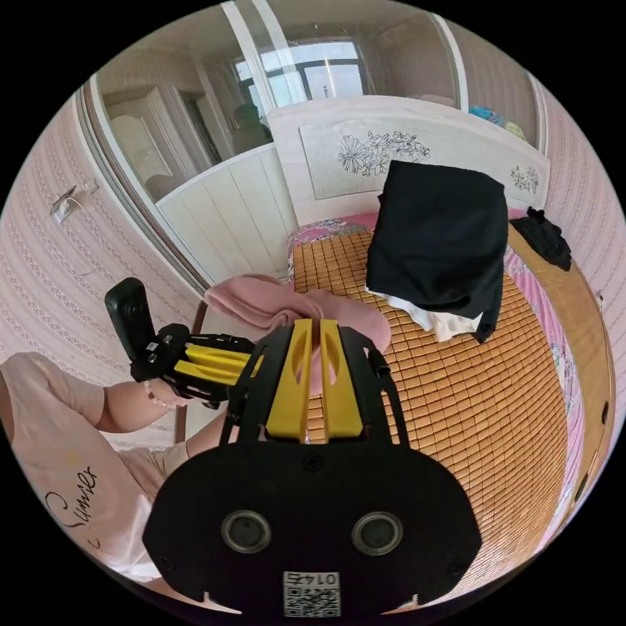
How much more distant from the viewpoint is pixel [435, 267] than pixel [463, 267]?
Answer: 3.4 cm
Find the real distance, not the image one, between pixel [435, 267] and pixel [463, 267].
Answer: 4.7 cm
